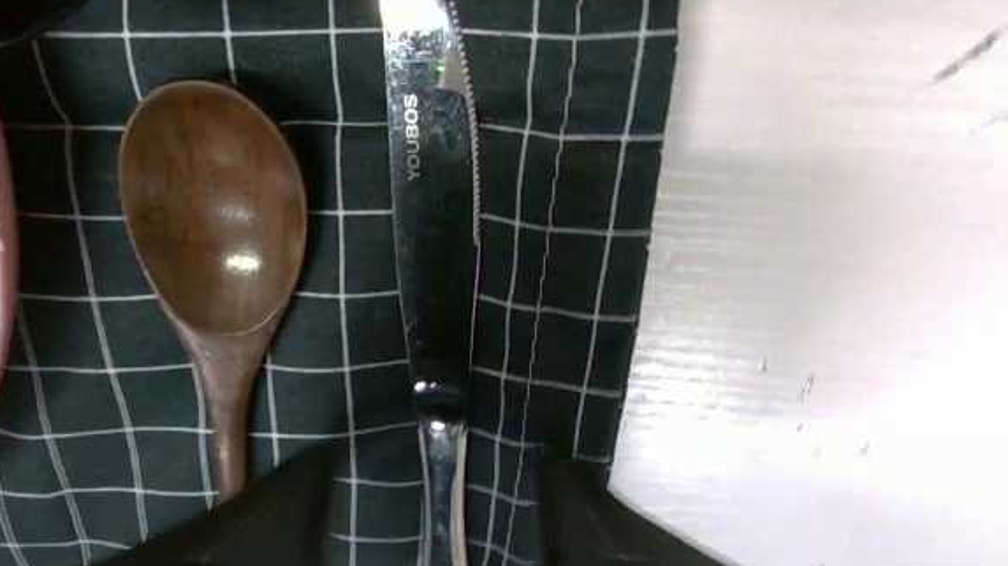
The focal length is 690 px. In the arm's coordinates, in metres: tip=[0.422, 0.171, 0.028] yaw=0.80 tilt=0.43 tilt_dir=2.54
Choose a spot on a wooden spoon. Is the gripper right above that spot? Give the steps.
Wooden spoon: at (211, 188)
Where the gripper would land: (435, 451)
Gap right in the picture ~ -0.037 m
Gap up in the picture ~ 0.059 m
Picture right, in the arm's axes = (cos(yaw), sin(yaw)) = (cos(0.80), sin(0.80)) = (0.697, 0.717)
Picture up, in the arm's axes = (-sin(yaw), cos(yaw)) = (-0.717, 0.697)
Move = gap right * picture right + gap up * picture up = -0.037 * (0.697, 0.717) + 0.059 * (-0.717, 0.697) = (-0.068, 0.015) m
New position = tip + move = (0.422, 0.171) + (-0.068, 0.015) = (0.354, 0.186) m
Length of the move = sqrt((-0.068)**2 + 0.015**2) = 0.070 m
Lined up (within 0.02 m)? 0.070 >= 0.02, so no
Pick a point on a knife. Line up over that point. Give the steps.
Knife: at (435, 176)
Where the gripper would land: (435, 451)
Gap right in the picture ~ 0.001 m
Gap up in the picture ~ 0.059 m
Picture right, in the arm's axes = (cos(yaw), sin(yaw)) = (cos(0.80), sin(0.80)) = (0.697, 0.717)
Picture up, in the arm's axes = (-sin(yaw), cos(yaw)) = (-0.717, 0.697)
Move = gap right * picture right + gap up * picture up = 0.001 * (0.697, 0.717) + 0.059 * (-0.717, 0.697) = (-0.042, 0.042) m
New position = tip + move = (0.422, 0.171) + (-0.042, 0.042) = (0.380, 0.213) m
Length of the move = sqrt((-0.042)**2 + 0.042**2) = 0.059 m
Lined up before the move (within 0.02 m)? 0.059 >= 0.02, so no
